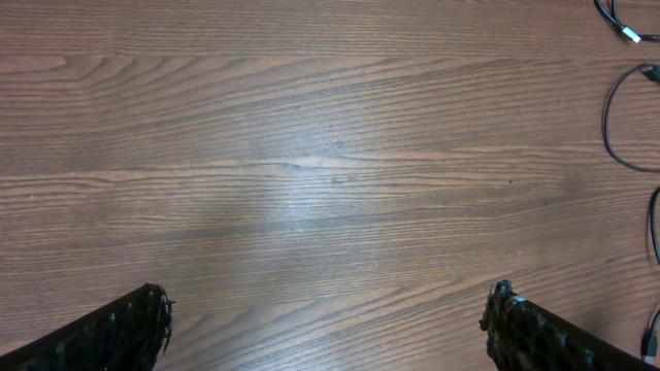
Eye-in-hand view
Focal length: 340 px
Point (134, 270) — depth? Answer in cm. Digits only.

35

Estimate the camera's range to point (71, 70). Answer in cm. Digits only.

35

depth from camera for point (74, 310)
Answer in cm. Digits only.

33

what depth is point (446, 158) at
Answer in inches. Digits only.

17

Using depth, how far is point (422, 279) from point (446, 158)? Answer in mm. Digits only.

154

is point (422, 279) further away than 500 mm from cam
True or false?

false

